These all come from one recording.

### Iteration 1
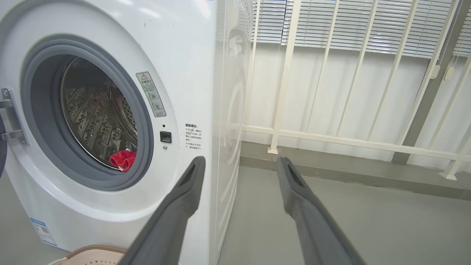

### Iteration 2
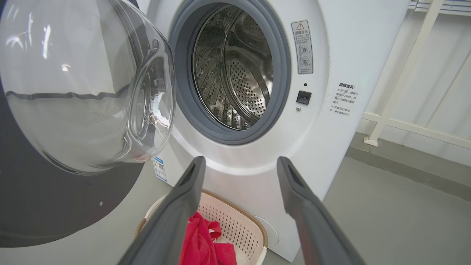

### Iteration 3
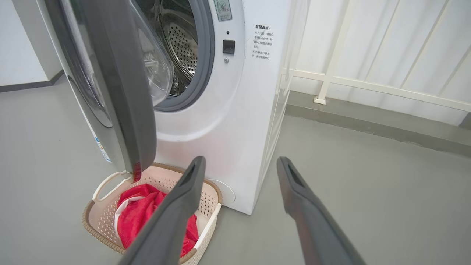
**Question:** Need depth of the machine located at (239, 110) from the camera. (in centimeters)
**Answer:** 34.7 centimetres

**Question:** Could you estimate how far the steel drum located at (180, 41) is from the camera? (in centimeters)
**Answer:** 66.9 centimetres

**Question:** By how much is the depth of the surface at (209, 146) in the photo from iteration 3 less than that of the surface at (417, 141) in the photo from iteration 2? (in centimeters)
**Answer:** 54.4 centimetres

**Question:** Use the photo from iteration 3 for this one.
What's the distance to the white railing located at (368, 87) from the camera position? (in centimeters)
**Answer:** 94.8 centimetres

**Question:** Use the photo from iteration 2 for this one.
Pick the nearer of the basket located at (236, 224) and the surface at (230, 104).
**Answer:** the basket located at (236, 224)

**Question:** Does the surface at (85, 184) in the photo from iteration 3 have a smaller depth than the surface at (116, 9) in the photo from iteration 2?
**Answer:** no

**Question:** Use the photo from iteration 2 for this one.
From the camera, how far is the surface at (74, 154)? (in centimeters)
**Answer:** 20.5 centimetres

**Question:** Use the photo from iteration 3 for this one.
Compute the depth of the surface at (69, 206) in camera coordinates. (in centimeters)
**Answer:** 52.8 centimetres

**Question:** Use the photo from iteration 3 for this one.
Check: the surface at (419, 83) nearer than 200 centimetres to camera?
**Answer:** yes

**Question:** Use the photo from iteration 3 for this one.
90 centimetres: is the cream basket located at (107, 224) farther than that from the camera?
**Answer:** no

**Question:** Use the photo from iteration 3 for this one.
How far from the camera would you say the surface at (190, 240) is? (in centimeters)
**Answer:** 38.6 centimetres

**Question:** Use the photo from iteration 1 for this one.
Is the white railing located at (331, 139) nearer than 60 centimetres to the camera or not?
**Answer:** no

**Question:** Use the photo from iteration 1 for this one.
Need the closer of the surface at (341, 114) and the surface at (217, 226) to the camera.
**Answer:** the surface at (217, 226)

